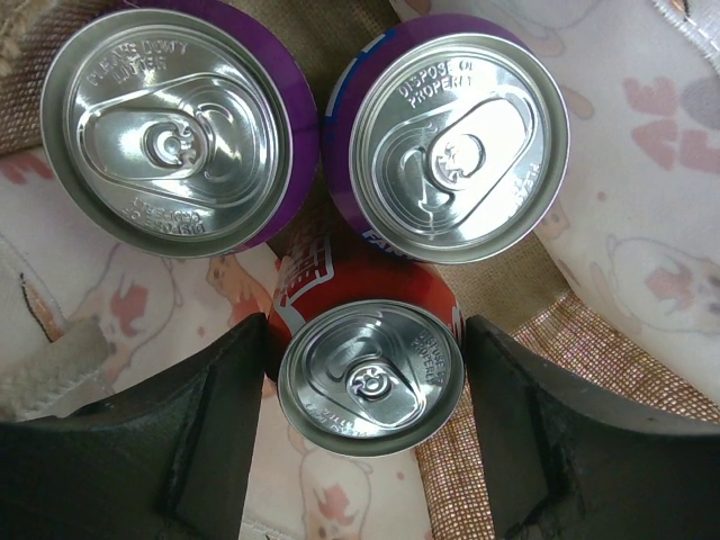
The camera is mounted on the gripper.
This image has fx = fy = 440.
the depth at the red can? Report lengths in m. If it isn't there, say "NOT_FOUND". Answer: 0.12 meters.
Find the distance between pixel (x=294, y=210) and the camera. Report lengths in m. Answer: 0.11 meters.
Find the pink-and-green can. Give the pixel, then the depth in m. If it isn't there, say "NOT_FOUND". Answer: NOT_FOUND
